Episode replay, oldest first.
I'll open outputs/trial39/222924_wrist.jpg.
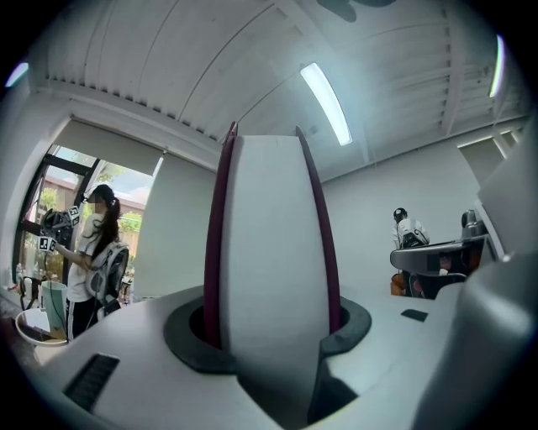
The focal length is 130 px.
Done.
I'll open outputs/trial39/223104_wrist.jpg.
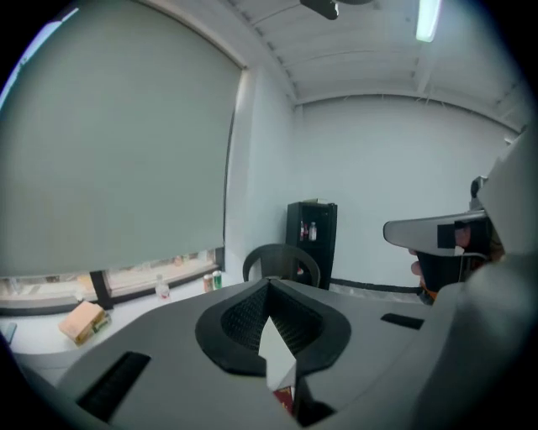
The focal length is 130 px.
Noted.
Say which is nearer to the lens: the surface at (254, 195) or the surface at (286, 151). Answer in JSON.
{"result": "surface at (254, 195)"}

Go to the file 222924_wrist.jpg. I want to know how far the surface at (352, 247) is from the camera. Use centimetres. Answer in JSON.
{"result_cm": 206}

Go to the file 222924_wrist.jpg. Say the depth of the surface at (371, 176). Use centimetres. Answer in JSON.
{"result_cm": 208}

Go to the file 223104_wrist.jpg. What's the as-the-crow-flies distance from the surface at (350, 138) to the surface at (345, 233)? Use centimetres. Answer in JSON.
{"result_cm": 128}

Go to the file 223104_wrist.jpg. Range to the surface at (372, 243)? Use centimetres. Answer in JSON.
{"result_cm": 127}

